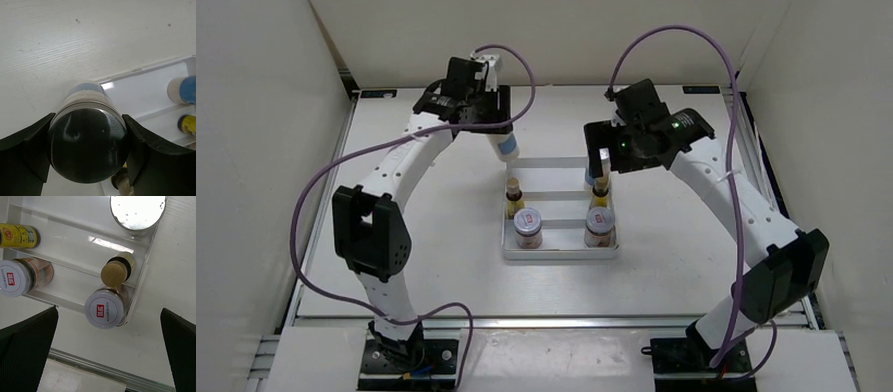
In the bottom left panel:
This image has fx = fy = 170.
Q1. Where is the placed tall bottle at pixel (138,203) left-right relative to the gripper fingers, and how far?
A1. Relative to the jaws, the side-to-side position of the placed tall bottle at pixel (138,203) is 2.8 centimetres right.

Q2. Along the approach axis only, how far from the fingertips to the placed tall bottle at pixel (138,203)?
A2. The axial distance from the jaws to the placed tall bottle at pixel (138,203) is 9.7 centimetres.

